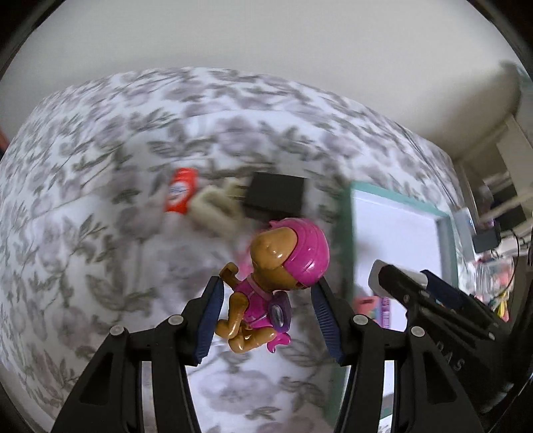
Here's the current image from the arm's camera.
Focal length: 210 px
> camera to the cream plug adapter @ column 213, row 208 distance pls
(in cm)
The depth is 18.1 centimetres.
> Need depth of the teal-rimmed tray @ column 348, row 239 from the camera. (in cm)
20.9 centimetres, roughly.
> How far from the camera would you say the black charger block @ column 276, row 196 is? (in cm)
About 16.3 centimetres.
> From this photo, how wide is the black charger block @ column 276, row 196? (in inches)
About 1.9 inches.
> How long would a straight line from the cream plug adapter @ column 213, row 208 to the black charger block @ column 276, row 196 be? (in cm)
Looks like 6.0 centimetres.
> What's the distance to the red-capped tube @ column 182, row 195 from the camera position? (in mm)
The depth is 190 millimetres.
